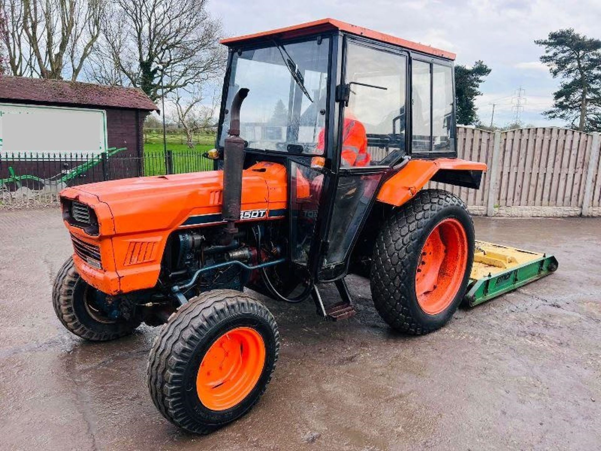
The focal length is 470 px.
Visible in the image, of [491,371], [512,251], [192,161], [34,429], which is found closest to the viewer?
[34,429]

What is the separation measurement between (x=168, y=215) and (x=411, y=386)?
1910 mm

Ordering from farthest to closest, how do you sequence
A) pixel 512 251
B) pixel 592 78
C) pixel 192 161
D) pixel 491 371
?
pixel 592 78 → pixel 192 161 → pixel 512 251 → pixel 491 371

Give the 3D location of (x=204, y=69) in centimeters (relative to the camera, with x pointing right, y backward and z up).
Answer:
(-442, -2162, 714)

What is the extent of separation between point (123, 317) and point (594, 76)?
2327 cm

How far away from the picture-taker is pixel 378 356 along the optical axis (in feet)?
11.5

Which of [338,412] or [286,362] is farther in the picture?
[286,362]

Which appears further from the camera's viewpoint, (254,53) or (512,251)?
(512,251)

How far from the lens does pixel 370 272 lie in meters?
3.88

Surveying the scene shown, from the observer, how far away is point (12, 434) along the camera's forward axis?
102 inches

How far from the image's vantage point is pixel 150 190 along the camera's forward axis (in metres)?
2.76

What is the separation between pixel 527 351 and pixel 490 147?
5.86m

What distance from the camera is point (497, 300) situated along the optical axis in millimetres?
4625

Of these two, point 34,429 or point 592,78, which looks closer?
point 34,429

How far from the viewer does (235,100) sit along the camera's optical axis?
8.77 ft

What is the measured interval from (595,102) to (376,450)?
22.8 metres

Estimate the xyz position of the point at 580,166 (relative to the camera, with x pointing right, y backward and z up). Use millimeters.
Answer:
(5257, -8844, 1114)

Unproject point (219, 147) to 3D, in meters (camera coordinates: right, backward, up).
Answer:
(-0.65, -3.83, 0.63)

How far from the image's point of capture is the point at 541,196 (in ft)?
29.3

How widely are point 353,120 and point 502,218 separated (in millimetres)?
6599

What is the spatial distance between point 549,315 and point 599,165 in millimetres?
6001

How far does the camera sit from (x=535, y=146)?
28.3 feet

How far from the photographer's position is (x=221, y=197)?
9.80 feet
